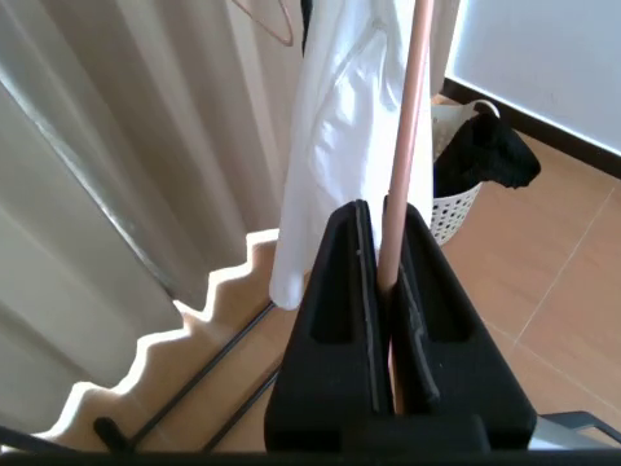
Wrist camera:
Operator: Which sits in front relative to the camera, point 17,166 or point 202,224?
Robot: point 17,166
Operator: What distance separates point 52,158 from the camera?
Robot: 767 millimeters
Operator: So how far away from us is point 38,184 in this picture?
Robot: 786 millimeters
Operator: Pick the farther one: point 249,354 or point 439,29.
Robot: point 439,29
